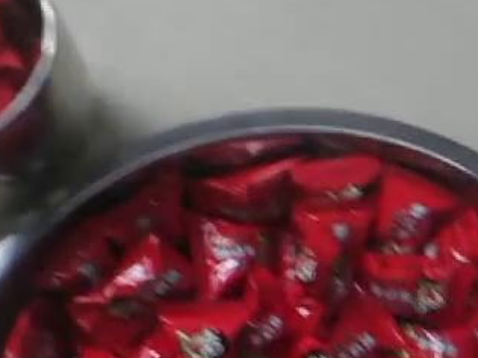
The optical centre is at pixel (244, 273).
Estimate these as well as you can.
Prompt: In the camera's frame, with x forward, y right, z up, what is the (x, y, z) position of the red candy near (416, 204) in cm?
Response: (24.9, 5.8, 2.2)

